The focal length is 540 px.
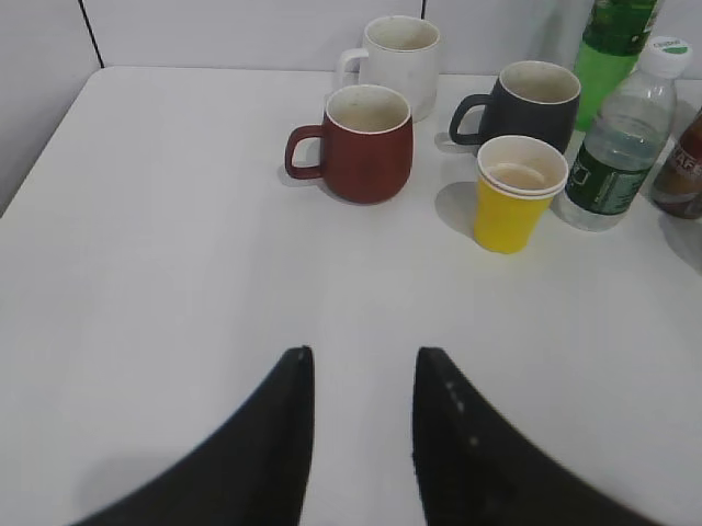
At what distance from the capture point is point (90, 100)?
0.61m

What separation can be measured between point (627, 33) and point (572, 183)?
162mm

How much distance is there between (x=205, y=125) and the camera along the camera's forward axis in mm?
586

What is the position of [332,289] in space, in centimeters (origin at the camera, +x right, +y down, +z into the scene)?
(-1.5, 3.6, 43.6)

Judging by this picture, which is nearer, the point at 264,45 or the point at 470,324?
the point at 470,324

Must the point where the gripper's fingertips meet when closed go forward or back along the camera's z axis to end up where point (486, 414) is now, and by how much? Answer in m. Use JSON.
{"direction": "back", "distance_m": 0.031}

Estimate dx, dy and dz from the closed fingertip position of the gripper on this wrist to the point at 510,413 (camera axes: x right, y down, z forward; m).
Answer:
(0.105, 0.079, 0.248)

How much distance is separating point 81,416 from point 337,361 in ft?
0.57

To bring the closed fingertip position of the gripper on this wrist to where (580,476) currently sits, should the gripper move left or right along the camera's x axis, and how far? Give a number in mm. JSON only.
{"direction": "right", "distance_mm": 141}

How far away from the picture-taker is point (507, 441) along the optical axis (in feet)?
0.26

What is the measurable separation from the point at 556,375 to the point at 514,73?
0.30 meters

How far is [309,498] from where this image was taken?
1.076 feet

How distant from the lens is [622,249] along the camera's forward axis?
1.562 feet

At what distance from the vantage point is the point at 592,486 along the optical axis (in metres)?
0.34

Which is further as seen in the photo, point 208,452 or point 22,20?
point 22,20

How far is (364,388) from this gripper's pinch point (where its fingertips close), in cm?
26.6

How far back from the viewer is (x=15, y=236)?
0.47 m

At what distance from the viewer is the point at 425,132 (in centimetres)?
58.9

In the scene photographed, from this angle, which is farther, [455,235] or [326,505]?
[455,235]

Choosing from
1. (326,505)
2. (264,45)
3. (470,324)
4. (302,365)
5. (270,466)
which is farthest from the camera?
(264,45)

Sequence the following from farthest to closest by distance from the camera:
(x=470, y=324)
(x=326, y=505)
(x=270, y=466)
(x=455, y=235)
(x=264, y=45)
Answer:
1. (x=264, y=45)
2. (x=455, y=235)
3. (x=470, y=324)
4. (x=326, y=505)
5. (x=270, y=466)

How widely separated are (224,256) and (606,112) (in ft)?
1.11

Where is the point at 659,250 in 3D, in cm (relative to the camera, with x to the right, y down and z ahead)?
(27.0, 0.5, 47.6)

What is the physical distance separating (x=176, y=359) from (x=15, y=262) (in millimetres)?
174

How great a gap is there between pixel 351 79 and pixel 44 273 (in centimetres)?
37.6

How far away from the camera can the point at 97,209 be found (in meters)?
0.49

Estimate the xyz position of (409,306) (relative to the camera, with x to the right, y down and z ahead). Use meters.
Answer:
(0.046, 0.049, 0.427)
